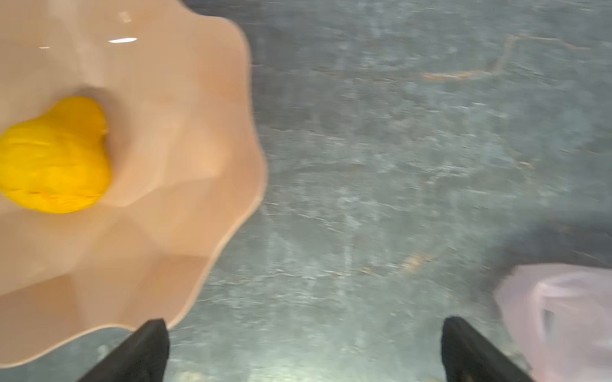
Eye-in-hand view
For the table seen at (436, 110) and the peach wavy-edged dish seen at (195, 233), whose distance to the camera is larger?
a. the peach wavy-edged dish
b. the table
b
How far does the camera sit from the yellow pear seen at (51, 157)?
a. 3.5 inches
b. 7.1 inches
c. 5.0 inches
b
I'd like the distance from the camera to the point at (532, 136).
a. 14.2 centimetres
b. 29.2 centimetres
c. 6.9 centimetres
b
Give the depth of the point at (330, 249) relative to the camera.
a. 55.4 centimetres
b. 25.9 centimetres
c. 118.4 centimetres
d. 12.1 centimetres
b
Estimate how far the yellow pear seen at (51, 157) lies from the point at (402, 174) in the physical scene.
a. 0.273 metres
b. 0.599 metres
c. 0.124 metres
a
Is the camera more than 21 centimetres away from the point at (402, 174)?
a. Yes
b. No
a
